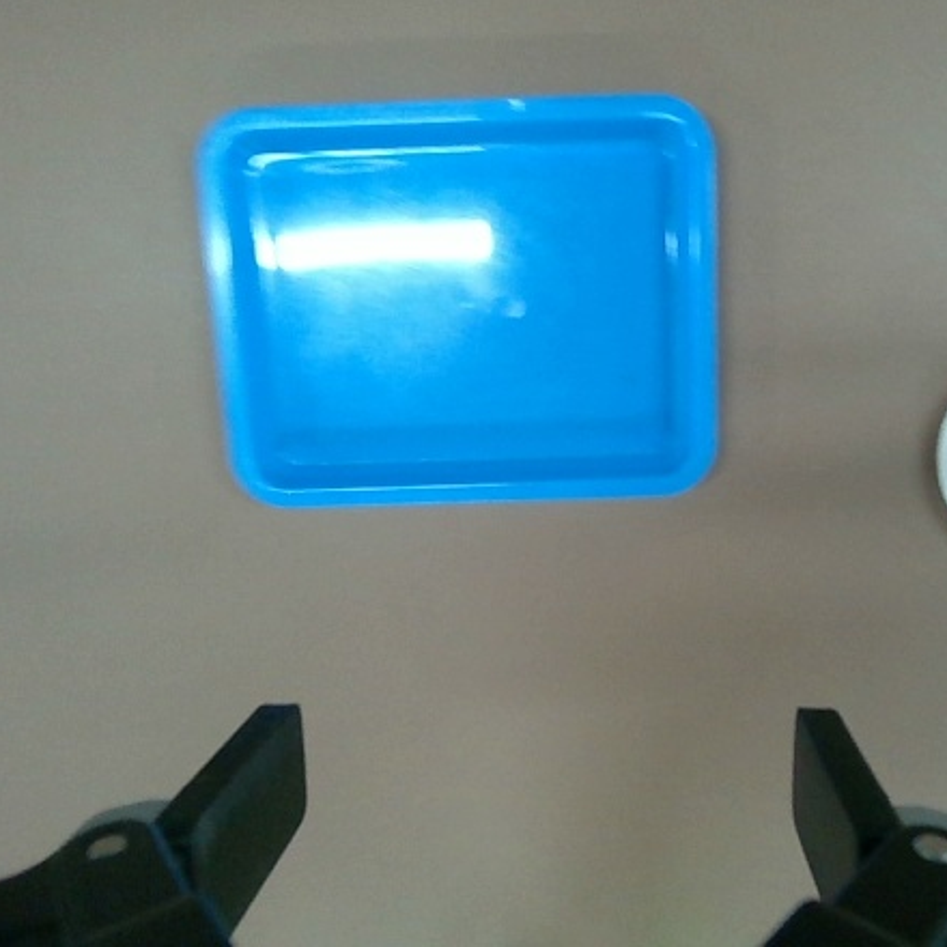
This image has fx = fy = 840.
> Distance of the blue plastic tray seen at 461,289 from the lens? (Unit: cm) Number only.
57.8
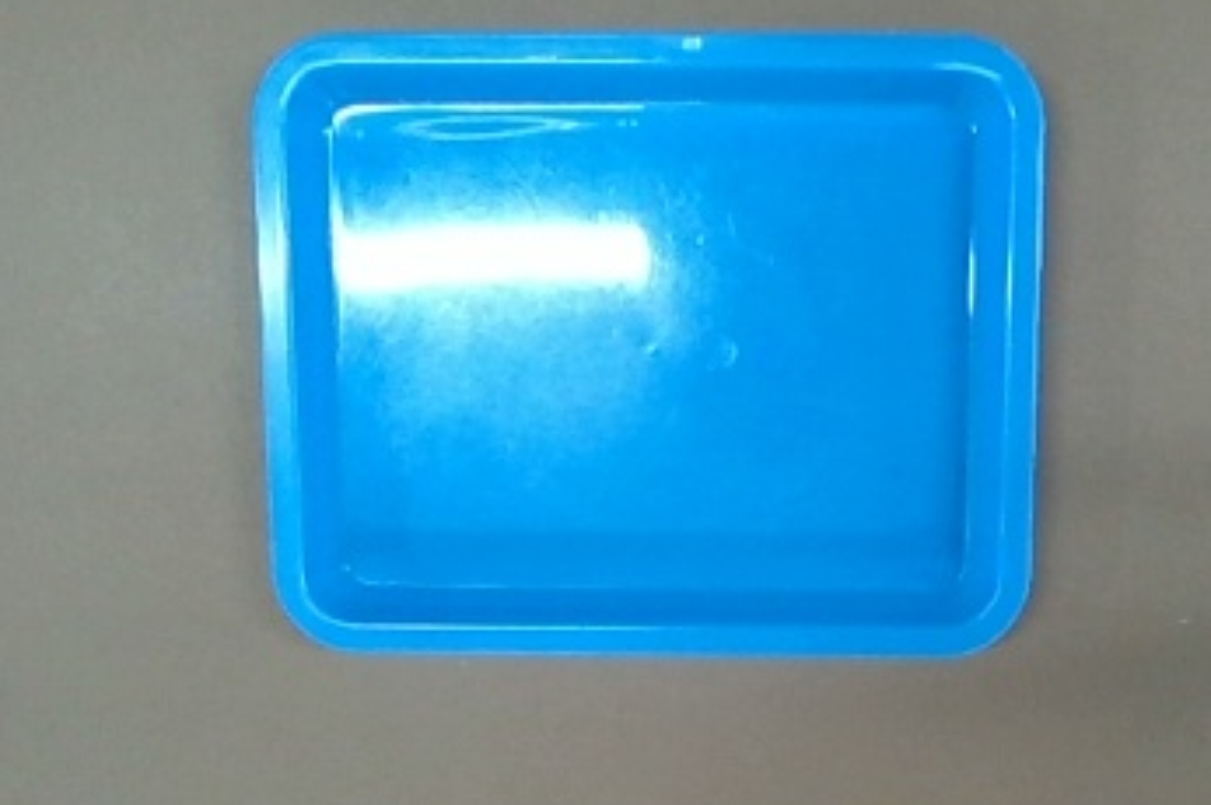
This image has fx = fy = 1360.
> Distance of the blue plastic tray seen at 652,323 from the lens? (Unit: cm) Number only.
60.6
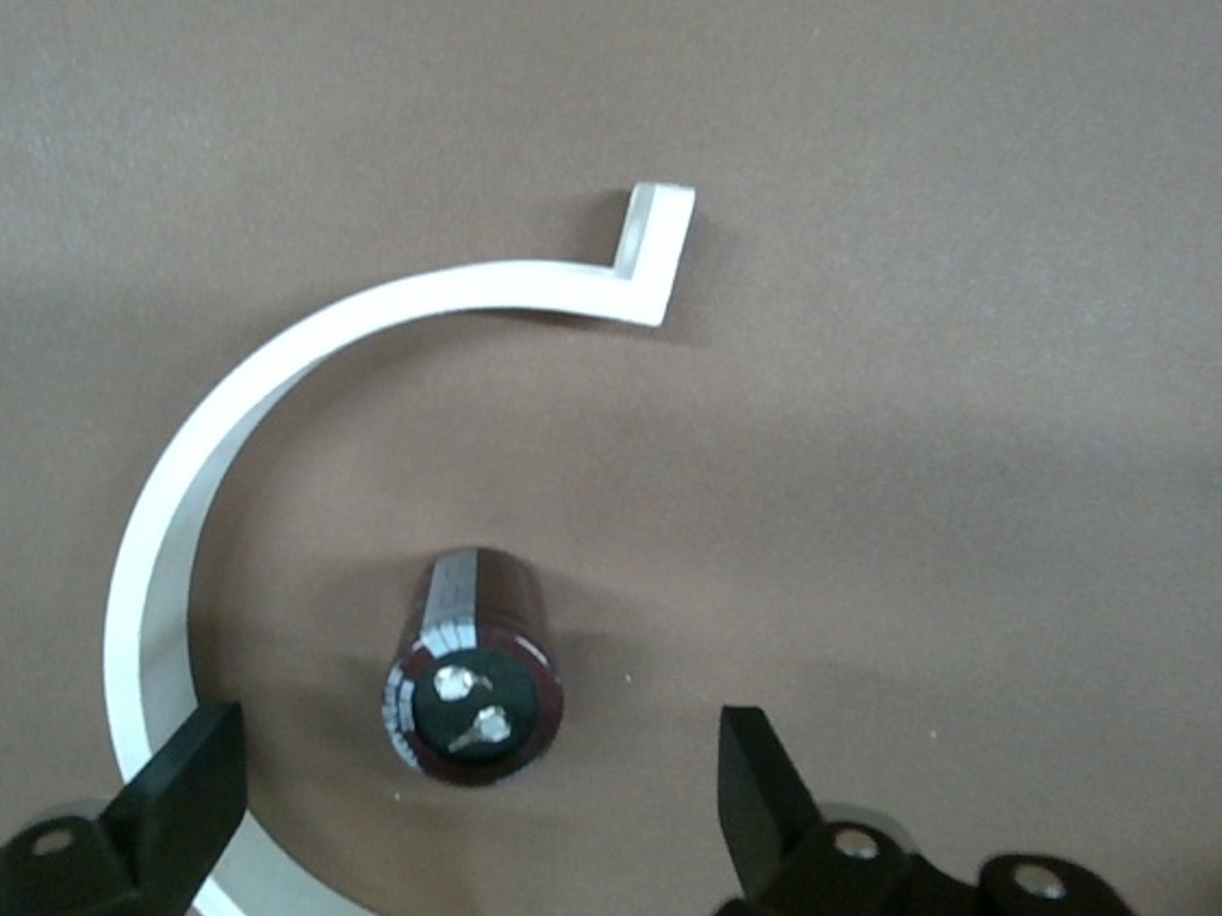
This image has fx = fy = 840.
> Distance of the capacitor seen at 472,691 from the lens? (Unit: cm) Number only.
13.4
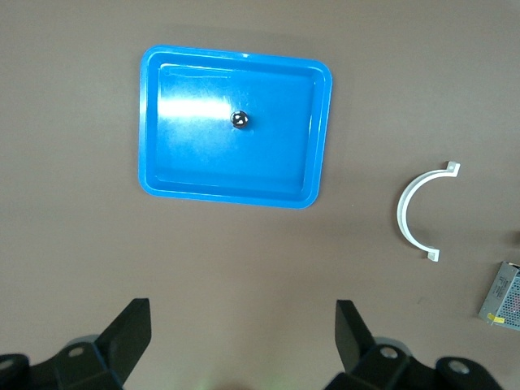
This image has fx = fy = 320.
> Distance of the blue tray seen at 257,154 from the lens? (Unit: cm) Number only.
59.7
